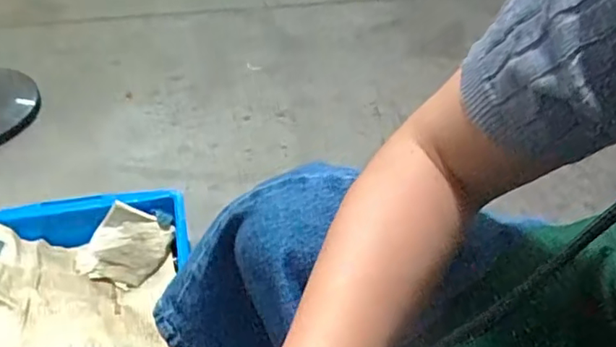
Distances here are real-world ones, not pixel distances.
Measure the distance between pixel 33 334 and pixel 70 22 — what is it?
45.48 inches

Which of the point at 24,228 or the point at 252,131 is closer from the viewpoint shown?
the point at 24,228

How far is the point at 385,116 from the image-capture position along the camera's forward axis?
125.9 centimetres

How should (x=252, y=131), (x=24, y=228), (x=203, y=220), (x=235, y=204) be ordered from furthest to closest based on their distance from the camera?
(x=252, y=131)
(x=203, y=220)
(x=24, y=228)
(x=235, y=204)

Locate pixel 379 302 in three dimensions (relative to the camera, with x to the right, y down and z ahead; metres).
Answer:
(0.037, 0.068, 0.300)

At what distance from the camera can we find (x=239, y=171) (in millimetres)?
1153

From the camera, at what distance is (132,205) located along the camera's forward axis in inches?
36.46

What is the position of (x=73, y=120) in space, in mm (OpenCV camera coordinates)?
(-522, -118, 1272)

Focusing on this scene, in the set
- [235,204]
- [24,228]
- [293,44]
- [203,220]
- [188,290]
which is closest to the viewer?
[235,204]

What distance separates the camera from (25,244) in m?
0.907

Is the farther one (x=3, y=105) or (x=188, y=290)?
(x=3, y=105)

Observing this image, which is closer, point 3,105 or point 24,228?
point 24,228

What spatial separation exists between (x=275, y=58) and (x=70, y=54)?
539 mm

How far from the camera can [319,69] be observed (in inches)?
56.29

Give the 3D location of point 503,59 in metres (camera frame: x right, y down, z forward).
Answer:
(0.101, -0.059, 0.294)

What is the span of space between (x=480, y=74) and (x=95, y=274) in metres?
0.733

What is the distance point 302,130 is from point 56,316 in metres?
0.679

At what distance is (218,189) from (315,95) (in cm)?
38.9

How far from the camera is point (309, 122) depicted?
129.5cm

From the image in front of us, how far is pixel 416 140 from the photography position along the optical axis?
13.78 inches

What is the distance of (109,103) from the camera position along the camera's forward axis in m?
1.339

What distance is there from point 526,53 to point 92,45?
56.98 inches

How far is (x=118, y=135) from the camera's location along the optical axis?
3.965ft
